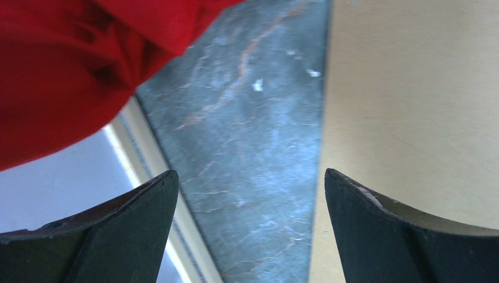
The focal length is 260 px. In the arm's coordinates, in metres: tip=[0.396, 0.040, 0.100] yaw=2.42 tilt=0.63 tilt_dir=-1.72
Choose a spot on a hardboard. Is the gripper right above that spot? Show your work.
Hardboard: at (411, 124)
Where the gripper would land: (286, 130)
Offset right in the image ≈ 0.094 m
Offset up in the image ≈ 0.015 m
Image right, in the arm's axes = (cos(yaw), sin(yaw)) = (cos(2.42), sin(2.42)) = (-0.751, 0.661)
Image up, in the arm's axes = (-sin(yaw), cos(yaw)) = (-0.661, -0.751)
Move = offset right × image right + offset up × image up = 0.094 × (-0.751, 0.661) + 0.015 × (-0.661, -0.751) = (-0.081, 0.051) m
Target = tip + move = (0.396, 0.040) + (-0.081, 0.051) = (0.315, 0.091) m
Length of the move = √((-0.081)² + 0.051²) = 0.096 m
Lined up (within 0.02 m)? 0.096 ≥ 0.02, so no
